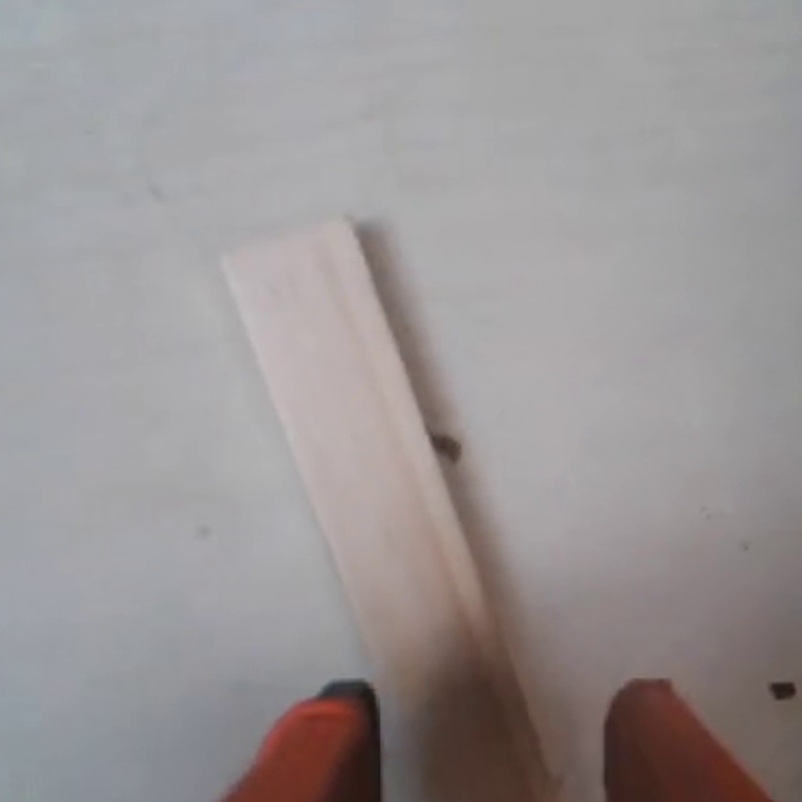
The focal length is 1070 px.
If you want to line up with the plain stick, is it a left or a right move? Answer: left
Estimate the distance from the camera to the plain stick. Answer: 0.150 m
